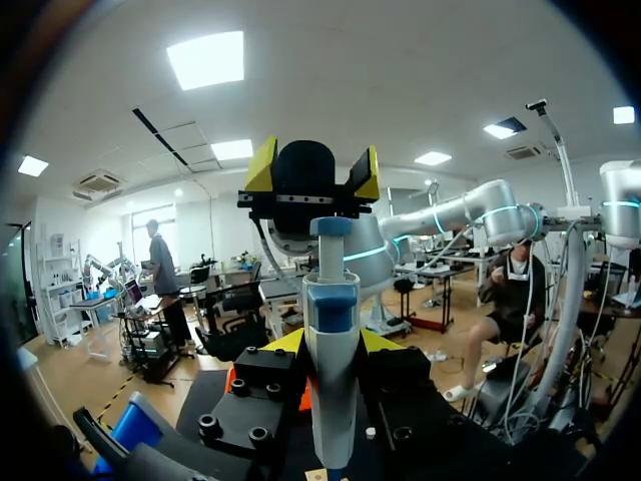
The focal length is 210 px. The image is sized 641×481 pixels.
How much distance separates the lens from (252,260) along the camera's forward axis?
3.831 metres

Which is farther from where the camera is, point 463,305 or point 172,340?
point 463,305

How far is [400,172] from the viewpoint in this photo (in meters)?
4.570

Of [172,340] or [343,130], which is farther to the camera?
[343,130]

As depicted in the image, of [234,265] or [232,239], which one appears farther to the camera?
[232,239]

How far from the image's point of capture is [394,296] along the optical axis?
3.857 m

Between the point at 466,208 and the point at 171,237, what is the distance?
5.810 m

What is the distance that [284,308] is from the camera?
3099mm

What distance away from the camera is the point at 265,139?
8.495 feet

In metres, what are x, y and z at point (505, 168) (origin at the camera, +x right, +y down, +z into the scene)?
(4.715, -2.217, 3.967)

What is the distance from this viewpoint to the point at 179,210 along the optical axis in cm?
434.0

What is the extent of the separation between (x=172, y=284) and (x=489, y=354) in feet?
11.387

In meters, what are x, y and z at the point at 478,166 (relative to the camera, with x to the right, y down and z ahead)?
(3.713, -2.116, 4.100)

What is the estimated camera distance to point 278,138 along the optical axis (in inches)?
104.22

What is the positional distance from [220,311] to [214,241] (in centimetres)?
216.7

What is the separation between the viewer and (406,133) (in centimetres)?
273.9

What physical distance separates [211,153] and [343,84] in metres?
2.161

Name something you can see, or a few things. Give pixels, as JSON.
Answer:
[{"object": "pipette", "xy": [331, 392]}]
